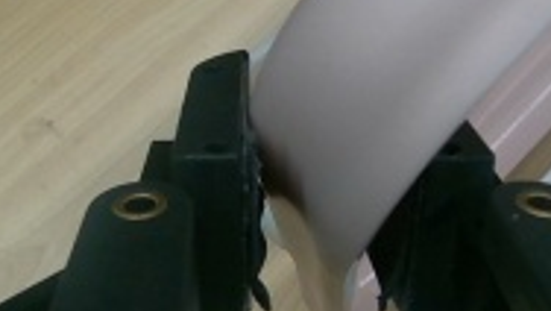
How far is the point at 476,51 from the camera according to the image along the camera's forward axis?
7.9 cm

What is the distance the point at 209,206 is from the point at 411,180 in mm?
27

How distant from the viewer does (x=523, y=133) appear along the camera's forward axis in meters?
0.240

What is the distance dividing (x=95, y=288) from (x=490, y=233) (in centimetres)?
4.7

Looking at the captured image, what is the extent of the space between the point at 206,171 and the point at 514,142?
0.603 feet

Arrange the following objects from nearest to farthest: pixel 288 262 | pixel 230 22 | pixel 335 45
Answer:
pixel 335 45 < pixel 288 262 < pixel 230 22

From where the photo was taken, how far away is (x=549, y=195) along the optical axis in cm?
8.1

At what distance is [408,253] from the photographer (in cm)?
9.4

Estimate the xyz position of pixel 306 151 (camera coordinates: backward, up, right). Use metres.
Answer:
(-0.091, 0.001, 0.004)

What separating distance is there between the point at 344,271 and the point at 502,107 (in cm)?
16.7

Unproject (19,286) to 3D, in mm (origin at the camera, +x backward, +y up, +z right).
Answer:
(-344, -70, -139)

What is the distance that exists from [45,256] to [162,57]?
13.4cm

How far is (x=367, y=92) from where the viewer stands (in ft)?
0.272

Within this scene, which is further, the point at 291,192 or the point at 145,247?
the point at 291,192

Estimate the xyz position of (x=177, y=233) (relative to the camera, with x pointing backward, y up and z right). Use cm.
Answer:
(-7.3, -0.9, -1.1)

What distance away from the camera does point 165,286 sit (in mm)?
65

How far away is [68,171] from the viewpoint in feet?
1.194

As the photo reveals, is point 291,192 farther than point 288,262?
No

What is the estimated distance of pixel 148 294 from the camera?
64mm

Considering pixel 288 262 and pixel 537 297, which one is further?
pixel 288 262

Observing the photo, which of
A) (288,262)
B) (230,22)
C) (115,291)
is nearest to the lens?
(115,291)

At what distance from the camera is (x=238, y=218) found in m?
0.086
